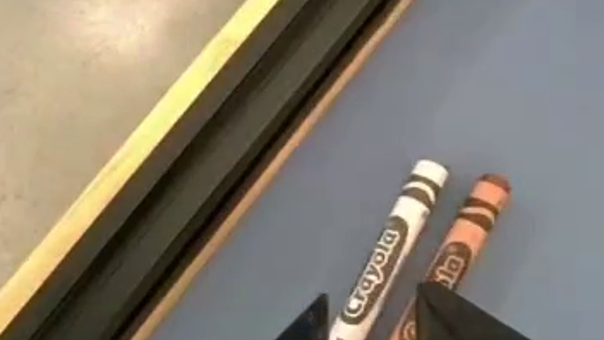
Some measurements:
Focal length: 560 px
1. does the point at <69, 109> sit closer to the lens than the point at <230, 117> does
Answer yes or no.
No.
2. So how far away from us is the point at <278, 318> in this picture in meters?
0.142 m.
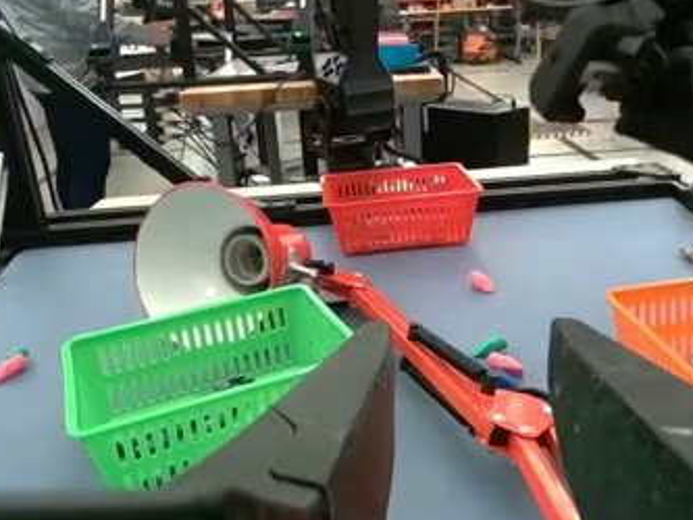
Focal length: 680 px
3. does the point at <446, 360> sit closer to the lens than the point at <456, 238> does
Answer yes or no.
Yes.
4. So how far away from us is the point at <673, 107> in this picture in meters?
0.345 m.
